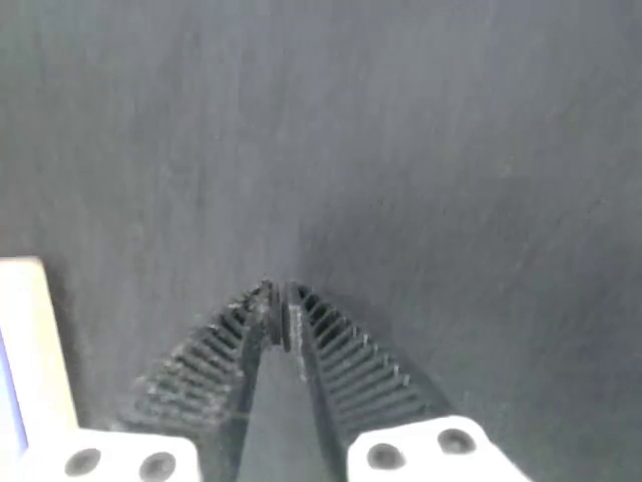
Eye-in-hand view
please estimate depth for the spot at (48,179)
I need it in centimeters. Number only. 12.8
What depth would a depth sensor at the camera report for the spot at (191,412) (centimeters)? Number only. 8.3
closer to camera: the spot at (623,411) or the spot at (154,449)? spot at (154,449)
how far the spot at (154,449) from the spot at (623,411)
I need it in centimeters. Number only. 14.4
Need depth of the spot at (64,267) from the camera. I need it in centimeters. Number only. 13.4
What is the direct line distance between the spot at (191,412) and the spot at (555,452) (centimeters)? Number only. 12.5
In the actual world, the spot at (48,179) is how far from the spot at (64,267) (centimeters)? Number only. 2.6
